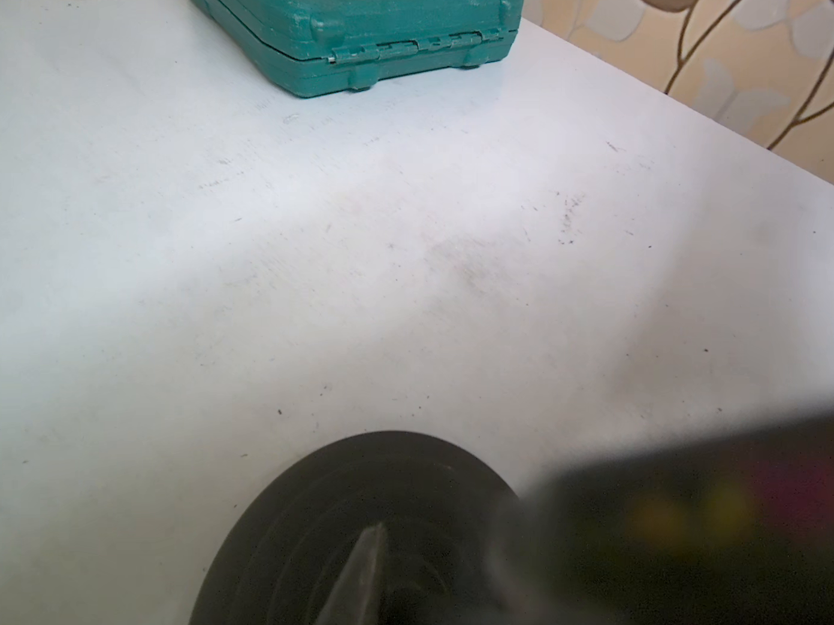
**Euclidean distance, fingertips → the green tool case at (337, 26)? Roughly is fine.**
about 29 cm

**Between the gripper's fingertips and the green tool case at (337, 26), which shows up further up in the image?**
the green tool case at (337, 26)

